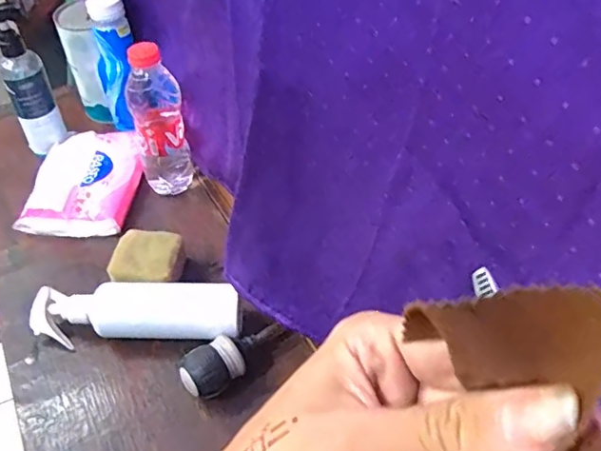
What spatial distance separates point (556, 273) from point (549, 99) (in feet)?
0.227

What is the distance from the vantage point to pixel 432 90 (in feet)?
0.848

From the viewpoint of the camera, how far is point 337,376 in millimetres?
184

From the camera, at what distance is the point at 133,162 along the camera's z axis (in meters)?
0.640

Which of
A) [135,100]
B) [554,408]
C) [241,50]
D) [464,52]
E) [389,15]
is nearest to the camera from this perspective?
[554,408]

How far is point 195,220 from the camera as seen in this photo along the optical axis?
624mm

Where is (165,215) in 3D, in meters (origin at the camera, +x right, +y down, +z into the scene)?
(-0.159, -0.012, 0.637)

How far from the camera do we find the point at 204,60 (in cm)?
51.5

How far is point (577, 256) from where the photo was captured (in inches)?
8.14

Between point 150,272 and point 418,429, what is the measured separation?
15.93 inches

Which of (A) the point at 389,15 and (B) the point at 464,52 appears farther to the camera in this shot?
(A) the point at 389,15

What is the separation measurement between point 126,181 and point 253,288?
0.252 metres

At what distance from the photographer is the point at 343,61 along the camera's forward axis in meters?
0.303

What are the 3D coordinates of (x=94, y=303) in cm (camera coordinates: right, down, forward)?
(-19.0, 7.1, 49.2)

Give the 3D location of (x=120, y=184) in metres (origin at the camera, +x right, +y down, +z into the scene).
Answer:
(-0.208, -0.048, 0.619)

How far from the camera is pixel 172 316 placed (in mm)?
492

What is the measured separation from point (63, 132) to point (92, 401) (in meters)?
0.365

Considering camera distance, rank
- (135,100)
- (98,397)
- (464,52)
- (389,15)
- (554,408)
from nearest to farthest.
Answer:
(554,408) < (464,52) < (389,15) < (98,397) < (135,100)

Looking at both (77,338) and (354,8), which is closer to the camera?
(354,8)

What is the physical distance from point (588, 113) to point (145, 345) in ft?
1.381

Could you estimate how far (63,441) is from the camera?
0.451 metres

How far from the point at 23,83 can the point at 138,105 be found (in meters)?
0.163

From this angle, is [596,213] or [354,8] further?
[354,8]
